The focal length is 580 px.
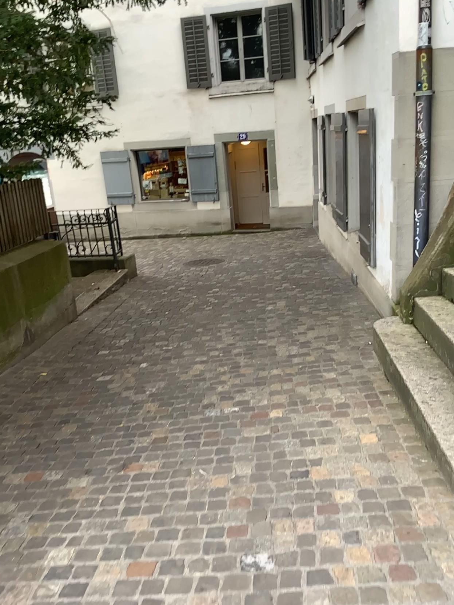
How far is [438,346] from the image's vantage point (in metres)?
3.61

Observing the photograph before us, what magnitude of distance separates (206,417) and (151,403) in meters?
0.49

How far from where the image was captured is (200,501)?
2.67 meters

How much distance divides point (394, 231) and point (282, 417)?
196 centimetres

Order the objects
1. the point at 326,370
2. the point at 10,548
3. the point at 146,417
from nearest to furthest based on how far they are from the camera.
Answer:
the point at 10,548, the point at 146,417, the point at 326,370

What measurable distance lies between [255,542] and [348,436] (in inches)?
38.4

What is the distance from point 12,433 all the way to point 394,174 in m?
3.34

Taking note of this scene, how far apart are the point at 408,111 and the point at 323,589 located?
11.3ft

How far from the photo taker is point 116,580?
2.21 m

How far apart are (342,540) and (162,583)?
712 mm

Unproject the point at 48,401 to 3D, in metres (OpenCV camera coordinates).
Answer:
(-1.27, 0.70, 4.15)

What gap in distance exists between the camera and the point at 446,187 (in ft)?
14.4

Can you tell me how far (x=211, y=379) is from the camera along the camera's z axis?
4229 millimetres

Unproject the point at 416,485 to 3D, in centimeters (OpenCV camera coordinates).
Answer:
(85, 82, 257)

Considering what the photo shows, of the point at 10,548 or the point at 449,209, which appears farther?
the point at 449,209

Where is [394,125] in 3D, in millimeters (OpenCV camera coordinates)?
(1287, -1360, 4427)

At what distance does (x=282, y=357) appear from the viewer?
4.52 m

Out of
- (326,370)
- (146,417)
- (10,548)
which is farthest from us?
(326,370)

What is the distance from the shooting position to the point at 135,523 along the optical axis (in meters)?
2.57

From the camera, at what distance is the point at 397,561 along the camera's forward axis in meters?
2.11

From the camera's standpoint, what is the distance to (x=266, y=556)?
2.24 metres
